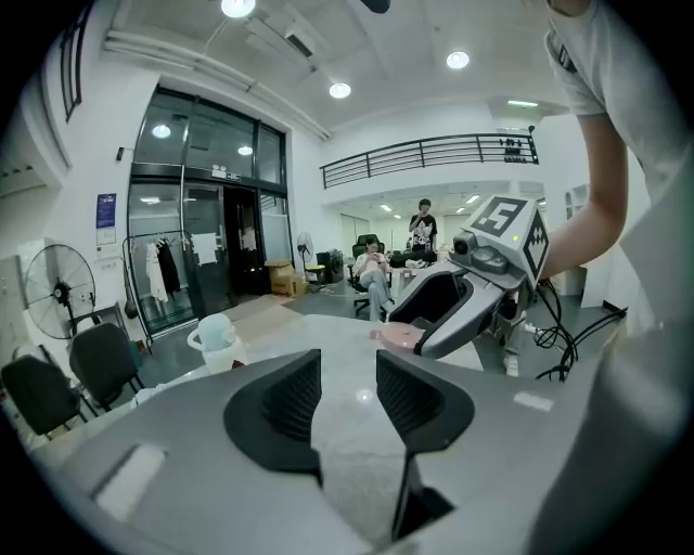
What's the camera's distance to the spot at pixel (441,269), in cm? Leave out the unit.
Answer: 19.1
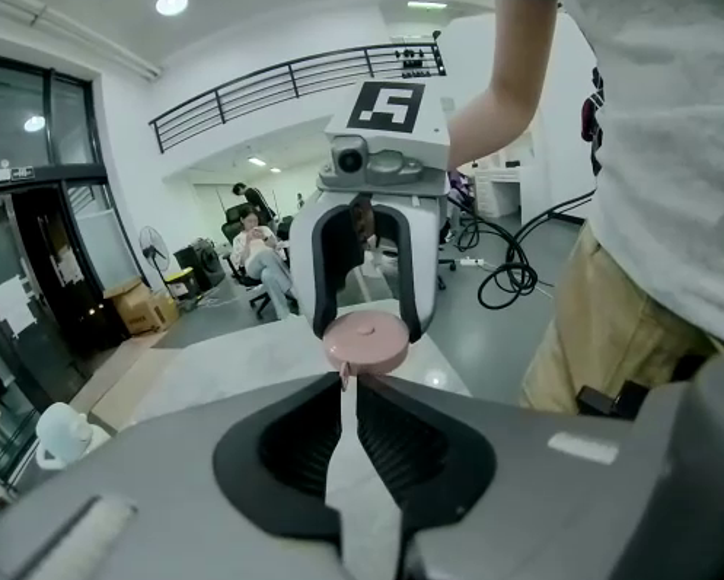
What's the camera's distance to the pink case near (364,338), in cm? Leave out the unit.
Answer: 12.2
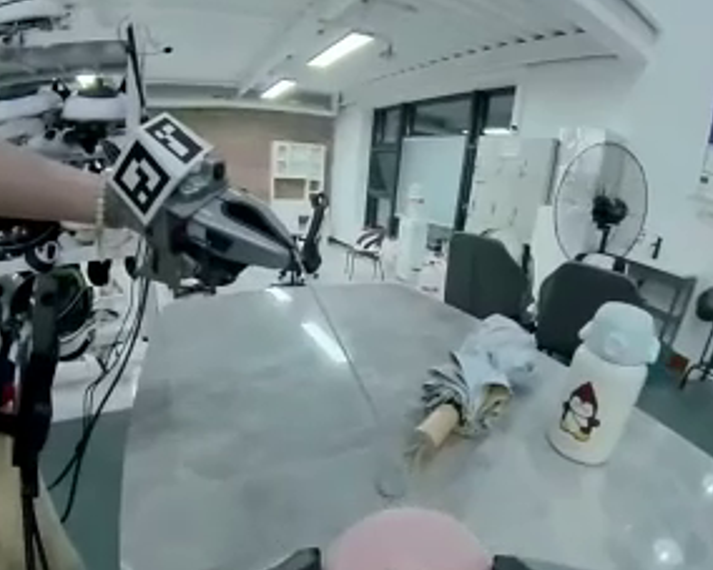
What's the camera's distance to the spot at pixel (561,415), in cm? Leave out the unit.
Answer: 37.6
